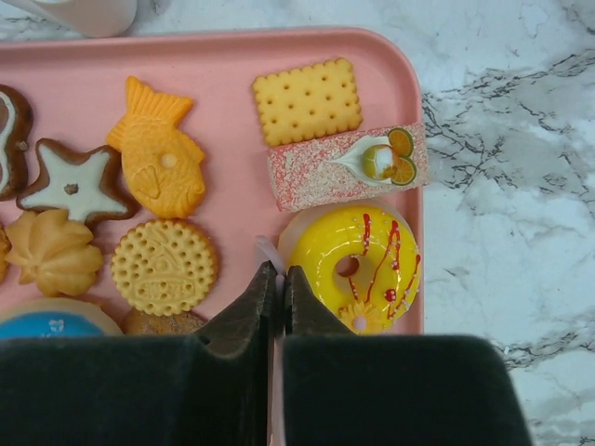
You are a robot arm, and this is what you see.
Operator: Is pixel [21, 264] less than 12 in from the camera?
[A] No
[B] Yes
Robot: B
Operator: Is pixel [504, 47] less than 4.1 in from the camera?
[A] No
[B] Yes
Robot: A
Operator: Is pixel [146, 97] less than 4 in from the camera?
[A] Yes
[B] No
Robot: B
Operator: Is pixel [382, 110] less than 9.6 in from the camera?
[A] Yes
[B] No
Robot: A
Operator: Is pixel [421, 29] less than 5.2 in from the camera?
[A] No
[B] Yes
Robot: A
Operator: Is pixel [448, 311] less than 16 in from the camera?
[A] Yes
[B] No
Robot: A
